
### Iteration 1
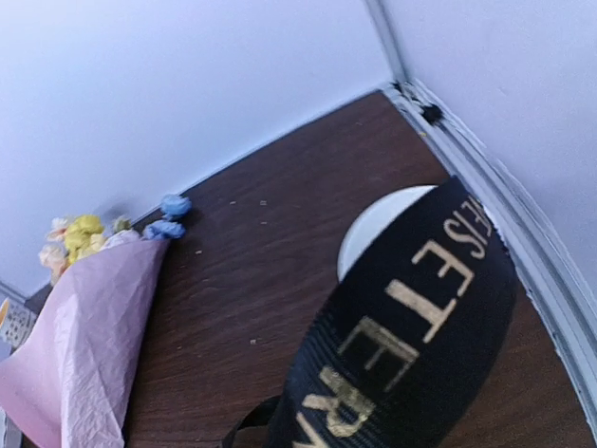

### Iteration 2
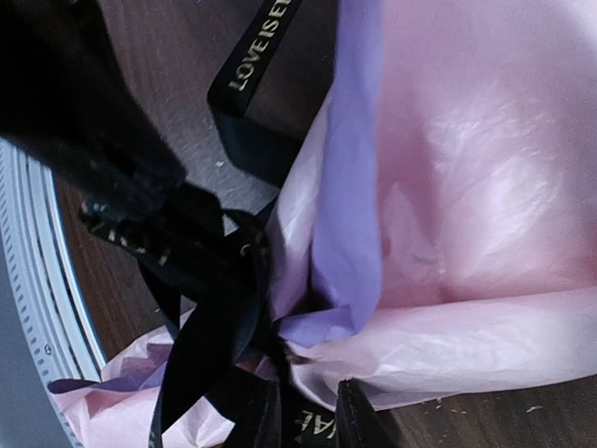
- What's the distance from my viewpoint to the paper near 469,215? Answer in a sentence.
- The paper near 469,215 appears at a camera distance of 0.096 m.
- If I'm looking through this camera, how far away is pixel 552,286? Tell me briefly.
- The z-distance from the camera to pixel 552,286 is 0.079 m.
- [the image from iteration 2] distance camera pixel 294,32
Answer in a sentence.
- From where the picture was taken, pixel 294,32 is about 0.164 m away.
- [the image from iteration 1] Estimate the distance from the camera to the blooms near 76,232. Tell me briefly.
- The depth at the blooms near 76,232 is 0.453 m.
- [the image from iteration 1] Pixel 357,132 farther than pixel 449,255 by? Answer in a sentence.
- The depth of pixel 357,132 exceeds that of pixel 449,255 by 0.353 m.
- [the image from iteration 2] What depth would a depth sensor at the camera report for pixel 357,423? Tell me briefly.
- Pixel 357,423 is at a depth of 0.066 m.
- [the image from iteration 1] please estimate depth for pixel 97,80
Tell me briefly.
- In camera coordinates, pixel 97,80 has a depth of 0.409 m.
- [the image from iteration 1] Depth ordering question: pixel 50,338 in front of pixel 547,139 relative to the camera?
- no
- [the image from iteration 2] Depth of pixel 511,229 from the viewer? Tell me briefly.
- From the lens, pixel 511,229 is about 0.088 m away.
